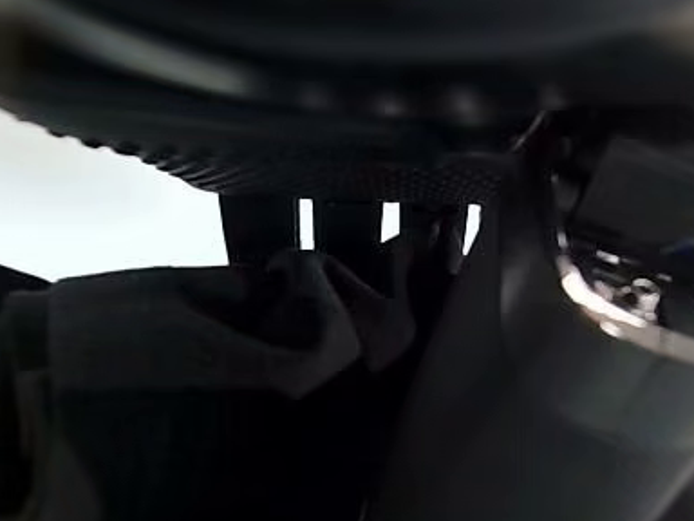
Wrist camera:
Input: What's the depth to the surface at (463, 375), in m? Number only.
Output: 0.068
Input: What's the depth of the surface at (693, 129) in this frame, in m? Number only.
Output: 0.060
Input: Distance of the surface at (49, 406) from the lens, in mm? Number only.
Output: 78
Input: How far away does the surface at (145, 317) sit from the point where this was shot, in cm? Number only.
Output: 8.4
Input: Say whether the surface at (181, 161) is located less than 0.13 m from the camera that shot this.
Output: yes
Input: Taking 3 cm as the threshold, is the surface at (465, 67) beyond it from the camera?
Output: yes
